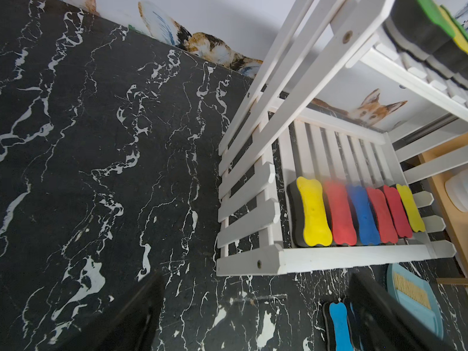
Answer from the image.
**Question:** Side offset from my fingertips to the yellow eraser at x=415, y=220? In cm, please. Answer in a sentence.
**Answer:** The left/right displacement of the yellow eraser at x=415, y=220 relative to the tool tip is 23.0 centimeters to the right.

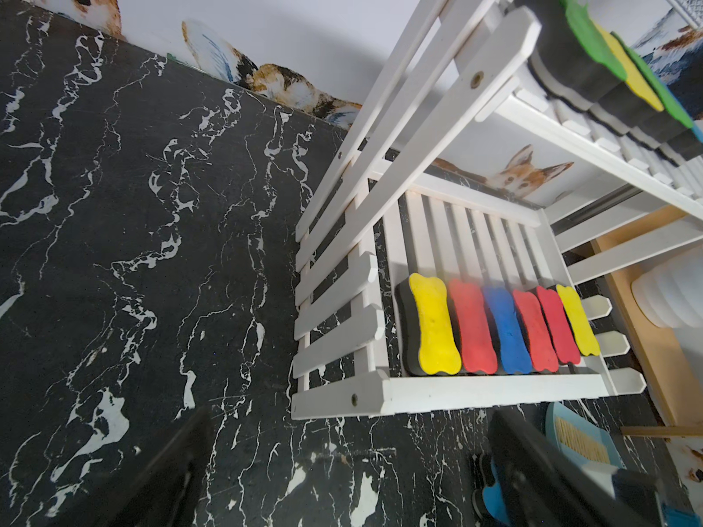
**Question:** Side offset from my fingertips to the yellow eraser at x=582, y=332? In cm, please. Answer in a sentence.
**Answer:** The left/right displacement of the yellow eraser at x=582, y=332 relative to the tool tip is 23.0 centimeters to the right.

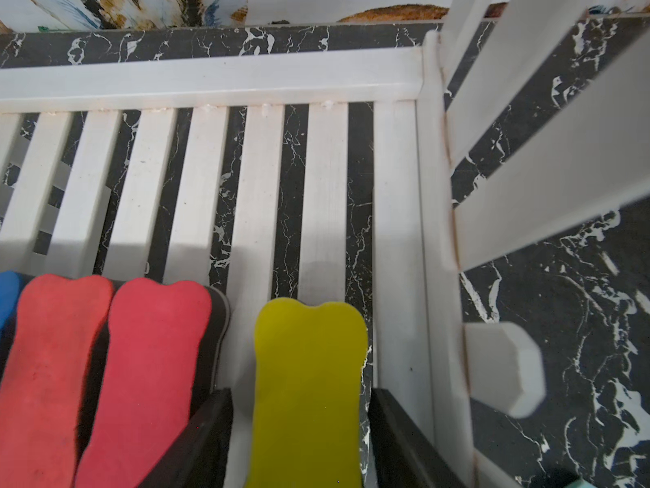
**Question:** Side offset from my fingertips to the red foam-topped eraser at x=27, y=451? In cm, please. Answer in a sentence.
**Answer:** The left/right displacement of the red foam-topped eraser at x=27, y=451 relative to the tool tip is 8.9 centimeters to the left.

